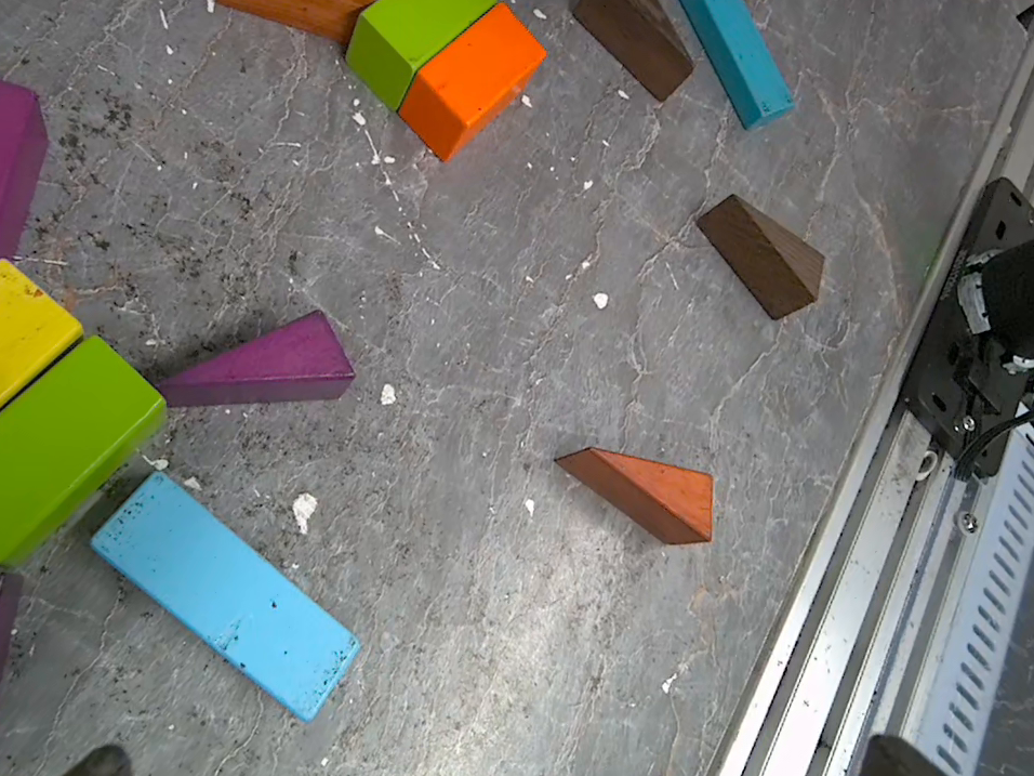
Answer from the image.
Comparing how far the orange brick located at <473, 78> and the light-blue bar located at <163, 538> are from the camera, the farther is the orange brick.
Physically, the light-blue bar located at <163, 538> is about 8.5 cm in length.
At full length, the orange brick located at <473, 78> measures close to 6.5 cm.
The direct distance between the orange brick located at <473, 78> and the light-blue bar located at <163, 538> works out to 20.3 cm.
